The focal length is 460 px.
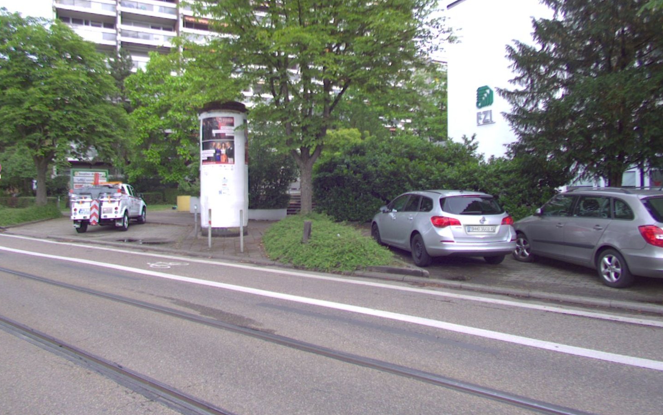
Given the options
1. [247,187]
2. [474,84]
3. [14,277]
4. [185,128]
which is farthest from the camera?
[185,128]

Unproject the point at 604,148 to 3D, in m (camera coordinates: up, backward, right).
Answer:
(1.49, -12.27, 6.98)

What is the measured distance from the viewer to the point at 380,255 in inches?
357

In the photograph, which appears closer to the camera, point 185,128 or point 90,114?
point 90,114

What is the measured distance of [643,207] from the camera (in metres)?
7.12

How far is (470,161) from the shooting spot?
17886 mm

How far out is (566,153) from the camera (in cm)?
1287

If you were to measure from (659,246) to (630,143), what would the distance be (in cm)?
620

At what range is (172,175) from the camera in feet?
126

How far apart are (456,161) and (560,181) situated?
14.1 ft

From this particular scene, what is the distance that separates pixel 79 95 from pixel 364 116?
24925 mm

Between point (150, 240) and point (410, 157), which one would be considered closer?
point (150, 240)

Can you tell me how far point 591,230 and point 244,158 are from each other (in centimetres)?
985

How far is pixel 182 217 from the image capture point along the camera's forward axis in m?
24.9

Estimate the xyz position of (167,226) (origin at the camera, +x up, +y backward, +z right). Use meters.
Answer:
(-0.82, -19.71, -7.26)

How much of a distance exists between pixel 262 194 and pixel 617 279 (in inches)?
598

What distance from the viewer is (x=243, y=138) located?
14.4 meters

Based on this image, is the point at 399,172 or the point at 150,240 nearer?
the point at 150,240

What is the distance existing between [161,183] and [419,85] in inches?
1364

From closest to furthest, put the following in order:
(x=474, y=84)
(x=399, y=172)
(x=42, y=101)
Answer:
(x=399, y=172), (x=42, y=101), (x=474, y=84)

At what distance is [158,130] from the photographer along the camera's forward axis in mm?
33465

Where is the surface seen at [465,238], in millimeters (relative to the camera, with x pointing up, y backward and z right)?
(-537, -8543, 2410)

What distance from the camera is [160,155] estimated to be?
37633 millimetres
